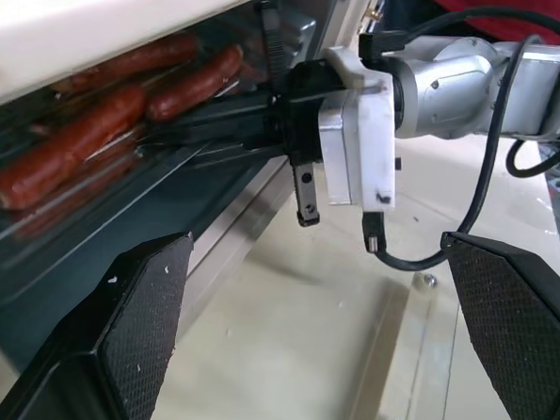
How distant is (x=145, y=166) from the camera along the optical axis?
193mm

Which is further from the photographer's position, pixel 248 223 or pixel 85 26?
pixel 248 223

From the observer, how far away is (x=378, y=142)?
13.9cm

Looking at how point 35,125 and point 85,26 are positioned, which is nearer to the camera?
point 85,26

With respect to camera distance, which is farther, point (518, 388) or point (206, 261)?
point (206, 261)

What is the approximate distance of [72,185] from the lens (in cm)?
17.7

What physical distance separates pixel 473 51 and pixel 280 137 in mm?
119

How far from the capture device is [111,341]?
6.1 cm

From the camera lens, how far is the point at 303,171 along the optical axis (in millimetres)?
191

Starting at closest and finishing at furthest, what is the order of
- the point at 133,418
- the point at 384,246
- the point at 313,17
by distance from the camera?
1. the point at 133,418
2. the point at 384,246
3. the point at 313,17

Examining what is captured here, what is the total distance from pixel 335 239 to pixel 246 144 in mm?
128

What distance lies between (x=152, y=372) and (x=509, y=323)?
0.072 meters

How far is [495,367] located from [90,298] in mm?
82

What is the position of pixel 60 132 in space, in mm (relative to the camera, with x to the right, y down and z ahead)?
(-106, -38, 179)

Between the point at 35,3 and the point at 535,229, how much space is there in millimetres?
444

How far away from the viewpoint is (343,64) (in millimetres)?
179

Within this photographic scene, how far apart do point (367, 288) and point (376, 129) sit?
16.1 centimetres

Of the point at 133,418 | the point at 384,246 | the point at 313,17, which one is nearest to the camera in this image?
the point at 133,418

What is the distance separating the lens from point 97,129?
186 mm

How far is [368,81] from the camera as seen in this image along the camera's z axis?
0.506 feet

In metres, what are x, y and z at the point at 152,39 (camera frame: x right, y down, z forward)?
(-0.028, -0.038, 0.081)

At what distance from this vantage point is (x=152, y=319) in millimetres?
76

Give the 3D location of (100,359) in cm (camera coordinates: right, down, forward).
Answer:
(-2.8, 2.3, 5.8)
